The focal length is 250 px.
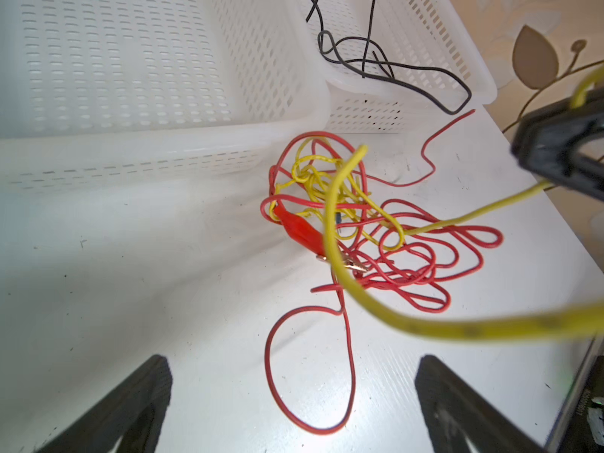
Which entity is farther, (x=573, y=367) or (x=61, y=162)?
(x=573, y=367)

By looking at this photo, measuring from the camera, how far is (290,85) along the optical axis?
21.4 centimetres

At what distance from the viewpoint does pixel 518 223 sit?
0.41 metres

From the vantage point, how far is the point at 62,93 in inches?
8.60

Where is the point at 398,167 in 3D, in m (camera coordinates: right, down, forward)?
(0.134, -0.078, 0.356)

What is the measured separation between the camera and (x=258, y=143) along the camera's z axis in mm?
160

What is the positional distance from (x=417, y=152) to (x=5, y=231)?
45.2 cm

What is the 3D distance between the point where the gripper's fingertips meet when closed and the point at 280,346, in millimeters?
137

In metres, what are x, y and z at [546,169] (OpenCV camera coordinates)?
(0.090, -0.020, 0.096)

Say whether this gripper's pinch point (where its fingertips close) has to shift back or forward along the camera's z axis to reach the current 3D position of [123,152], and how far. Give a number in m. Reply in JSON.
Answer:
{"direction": "forward", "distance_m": 0.032}

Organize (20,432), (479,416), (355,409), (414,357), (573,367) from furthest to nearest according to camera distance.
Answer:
(573,367) > (414,357) > (355,409) > (20,432) > (479,416)

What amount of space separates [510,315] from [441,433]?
34.7cm

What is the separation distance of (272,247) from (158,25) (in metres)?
0.27

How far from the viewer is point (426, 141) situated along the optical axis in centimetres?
39.7

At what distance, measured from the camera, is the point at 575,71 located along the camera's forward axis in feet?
1.47

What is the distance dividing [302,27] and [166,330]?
0.819 feet

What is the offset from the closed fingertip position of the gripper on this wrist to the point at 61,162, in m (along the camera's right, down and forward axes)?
(-0.110, -0.079, 0.021)

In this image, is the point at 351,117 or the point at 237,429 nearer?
the point at 237,429

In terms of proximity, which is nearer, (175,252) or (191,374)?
(191,374)

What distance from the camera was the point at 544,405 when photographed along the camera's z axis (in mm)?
308

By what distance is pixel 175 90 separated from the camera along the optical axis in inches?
10.38

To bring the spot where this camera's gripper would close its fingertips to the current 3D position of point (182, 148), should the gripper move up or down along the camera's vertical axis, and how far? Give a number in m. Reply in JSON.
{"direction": "up", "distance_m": 0.091}

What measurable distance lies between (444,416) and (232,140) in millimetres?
153

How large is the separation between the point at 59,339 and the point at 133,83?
0.22 m

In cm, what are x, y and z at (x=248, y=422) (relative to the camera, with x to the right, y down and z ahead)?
(-4.2, 14.2, 19.4)

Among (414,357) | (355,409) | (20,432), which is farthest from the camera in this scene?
(414,357)

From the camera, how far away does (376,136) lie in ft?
1.18
